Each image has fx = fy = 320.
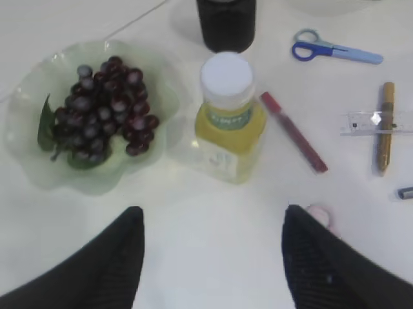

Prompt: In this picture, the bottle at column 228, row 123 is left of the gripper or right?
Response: right

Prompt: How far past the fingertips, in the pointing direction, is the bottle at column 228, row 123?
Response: 14.5 cm

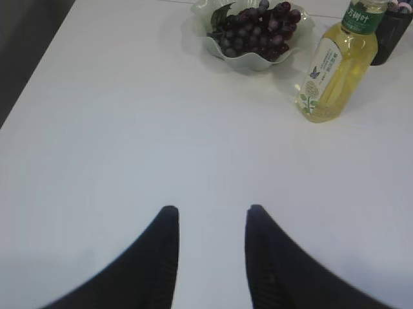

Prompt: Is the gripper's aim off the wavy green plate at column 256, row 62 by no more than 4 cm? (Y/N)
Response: N

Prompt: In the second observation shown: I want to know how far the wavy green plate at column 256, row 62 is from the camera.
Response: 51.1 cm

